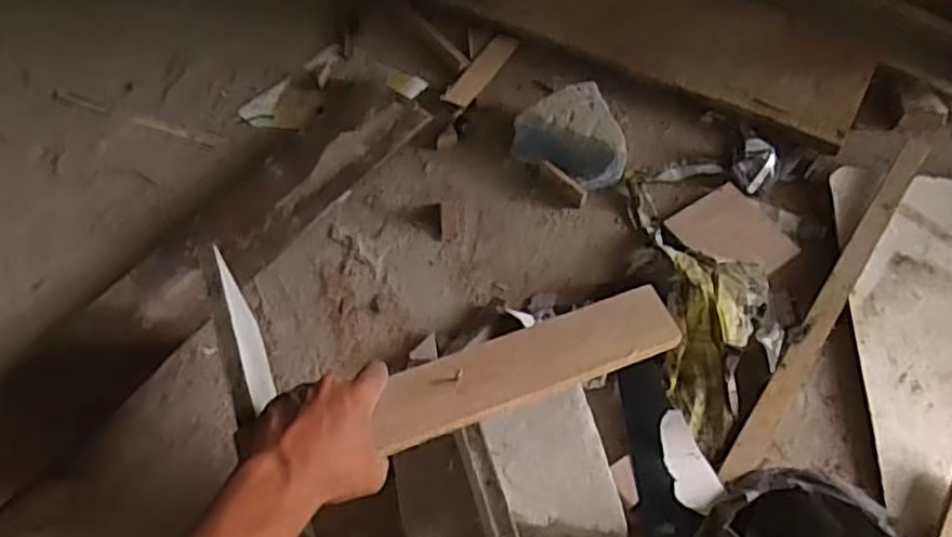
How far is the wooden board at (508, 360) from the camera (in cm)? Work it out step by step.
Edge pixels: (372, 423), (668, 311)
True span ~ 24.2 cm
Span in the image = sqrt((668 - 372)**2 + (423 - 311)**2) = 316 px
Focal length ~ 710 px
Distance = focal length * true span / span in the image = 710 * 24.2 / 316 = 54.4 cm
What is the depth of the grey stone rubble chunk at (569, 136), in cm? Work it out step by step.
Edge pixels: (511, 148), (627, 148)
True span ~ 15.2 cm
Span in the image = 627 - 511 = 116 px
Distance = focal length * true span / span in the image = 710 * 15.2 / 116 = 93.0 cm
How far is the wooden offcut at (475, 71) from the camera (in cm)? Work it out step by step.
Edge pixels: (511, 37), (452, 104)
True span ~ 13.0 cm
Span in the image = sqrt((511 - 452)**2 + (104 - 37)**2) = 89 px
Distance = focal length * true span / span in the image = 710 * 13.0 / 89 = 103.7 cm
